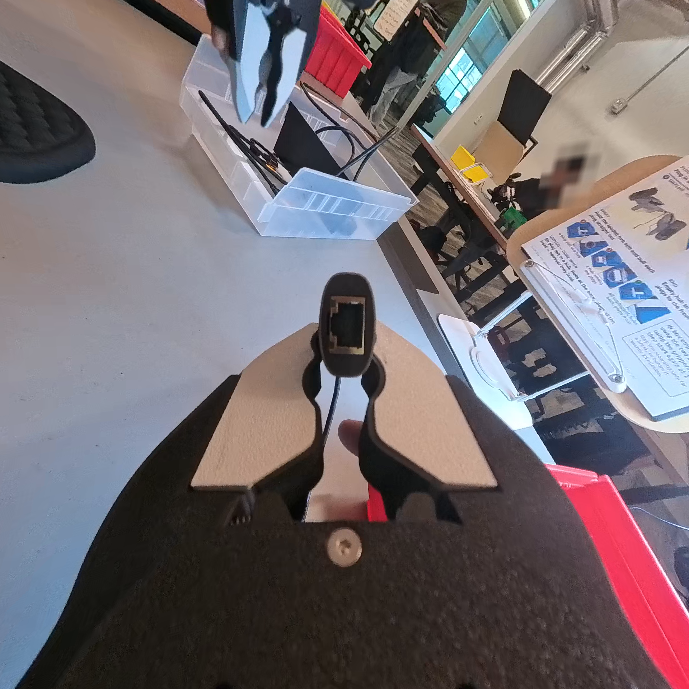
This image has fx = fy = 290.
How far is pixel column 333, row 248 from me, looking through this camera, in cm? about 44.6 cm
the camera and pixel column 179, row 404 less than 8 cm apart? no
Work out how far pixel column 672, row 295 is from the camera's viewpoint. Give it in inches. about 14.1 in
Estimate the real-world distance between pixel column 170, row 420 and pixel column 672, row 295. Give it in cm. about 55.9 cm
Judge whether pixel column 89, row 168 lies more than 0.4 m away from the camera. no
